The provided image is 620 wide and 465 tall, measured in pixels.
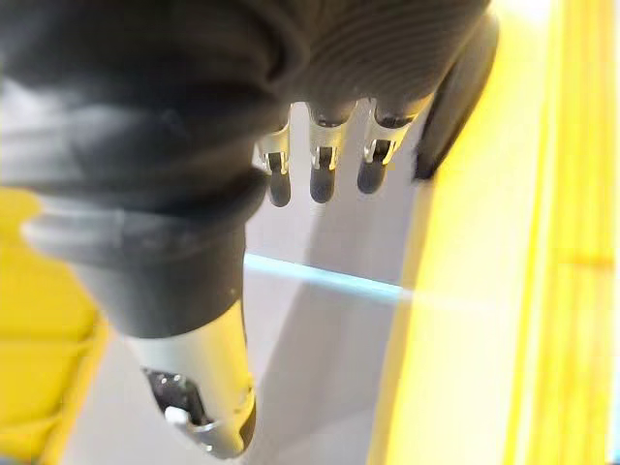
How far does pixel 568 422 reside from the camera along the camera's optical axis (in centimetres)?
16.2

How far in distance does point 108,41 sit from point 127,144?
1.4 centimetres

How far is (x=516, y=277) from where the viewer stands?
0.192 meters

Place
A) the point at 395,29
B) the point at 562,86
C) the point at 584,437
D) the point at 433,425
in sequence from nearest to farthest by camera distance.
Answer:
the point at 395,29, the point at 584,437, the point at 562,86, the point at 433,425

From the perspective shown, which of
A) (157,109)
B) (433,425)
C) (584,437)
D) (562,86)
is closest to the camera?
(157,109)

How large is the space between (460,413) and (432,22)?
24.7 cm

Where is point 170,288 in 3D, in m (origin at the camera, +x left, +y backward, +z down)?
(0.028, -0.062, 0.010)

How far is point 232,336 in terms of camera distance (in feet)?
0.258

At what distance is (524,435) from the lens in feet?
0.544

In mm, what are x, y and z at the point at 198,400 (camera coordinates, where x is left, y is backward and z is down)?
(29, -80, 43)

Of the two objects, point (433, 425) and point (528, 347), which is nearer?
point (528, 347)

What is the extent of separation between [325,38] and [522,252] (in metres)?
0.186

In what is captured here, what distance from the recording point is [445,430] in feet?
0.774

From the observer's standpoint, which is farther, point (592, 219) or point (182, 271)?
point (592, 219)

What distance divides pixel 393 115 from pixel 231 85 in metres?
0.094

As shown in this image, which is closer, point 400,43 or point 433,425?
point 400,43

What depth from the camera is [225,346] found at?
0.255 feet

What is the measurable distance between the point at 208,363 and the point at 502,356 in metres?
0.192

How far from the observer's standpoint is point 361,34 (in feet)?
0.229

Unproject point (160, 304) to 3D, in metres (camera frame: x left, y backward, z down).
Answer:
(0.031, -0.064, 0.013)

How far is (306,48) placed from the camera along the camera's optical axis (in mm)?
58

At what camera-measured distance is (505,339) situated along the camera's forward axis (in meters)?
0.193

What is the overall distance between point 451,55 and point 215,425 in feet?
0.410
